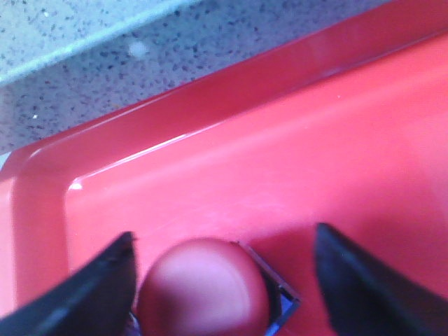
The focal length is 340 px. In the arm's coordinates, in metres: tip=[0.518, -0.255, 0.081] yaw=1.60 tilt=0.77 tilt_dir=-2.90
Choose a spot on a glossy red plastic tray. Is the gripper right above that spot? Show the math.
Glossy red plastic tray: at (245, 140)
Spot straight below the gripper: (230, 254)
Gap right in the picture ~ -0.001 m
Gap up in the picture ~ 0.067 m
Picture right, in the arm's axes = (cos(yaw), sin(yaw)) = (cos(1.60), sin(1.60)) = (-0.029, 1.000)
Picture up, in the arm's axes = (-sin(yaw), cos(yaw)) = (-1.000, -0.029)
Move = gap right * picture right + gap up * picture up = -0.001 * (-0.029, 1.000) + 0.067 * (-1.000, -0.029) = (-0.067, -0.003) m
Goal = tip + move = (0.518, -0.255) + (-0.067, -0.003) = (0.451, -0.258) m
Distance to move = sqrt((-0.067)**2 + (-0.003)**2) = 0.067 m
Lined up (within 0.02 m)? 0.067 >= 0.02, so no
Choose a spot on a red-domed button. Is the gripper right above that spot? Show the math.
Red-domed button: at (202, 291)
Spot straight below the gripper: (230, 254)
Gap right in the picture ~ -0.003 m
Gap up in the picture ~ -0.012 m
Picture right, in the arm's axes = (cos(yaw), sin(yaw)) = (cos(1.60), sin(1.60)) = (-0.029, 1.000)
Picture up, in the arm's axes = (-sin(yaw), cos(yaw)) = (-1.000, -0.029)
Move = gap right * picture right + gap up * picture up = -0.003 * (-0.029, 1.000) + (-0.012) * (-1.000, -0.029) = (0.012, -0.003) m
Goal = tip + move = (0.518, -0.255) + (0.012, -0.003) = (0.530, -0.258) m
Distance to move = sqrt(0.012**2 + (-0.003)**2) = 0.012 m
Lined up (within 0.02 m)? 0.012 < 0.02, so yes
